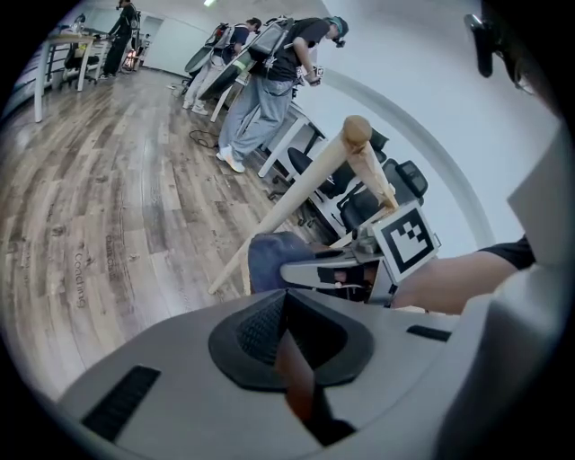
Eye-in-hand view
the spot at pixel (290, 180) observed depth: 68 inches.
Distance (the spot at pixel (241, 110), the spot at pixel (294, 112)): 18 inches.
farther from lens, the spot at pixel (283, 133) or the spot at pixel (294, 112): The spot at pixel (283, 133).
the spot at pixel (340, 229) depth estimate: 59 inches.
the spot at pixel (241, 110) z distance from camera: 35 inches.
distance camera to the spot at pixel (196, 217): 26 inches.
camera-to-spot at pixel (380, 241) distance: 5 inches.
